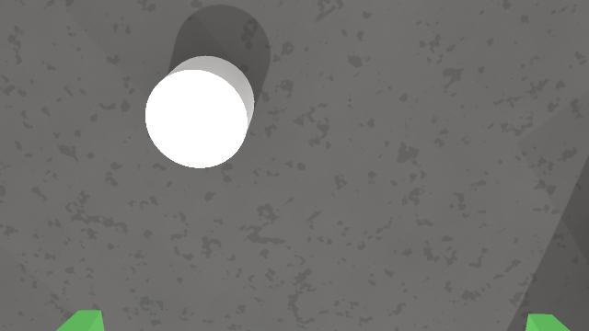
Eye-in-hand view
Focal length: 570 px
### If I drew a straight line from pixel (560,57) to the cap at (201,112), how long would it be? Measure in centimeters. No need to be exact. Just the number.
14

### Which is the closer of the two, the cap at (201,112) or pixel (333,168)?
cap at (201,112)

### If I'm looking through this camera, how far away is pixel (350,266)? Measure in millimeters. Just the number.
264

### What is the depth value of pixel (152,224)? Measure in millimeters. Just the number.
259

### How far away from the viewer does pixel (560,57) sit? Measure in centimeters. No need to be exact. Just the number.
23

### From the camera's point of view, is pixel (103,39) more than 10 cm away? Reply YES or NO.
YES.

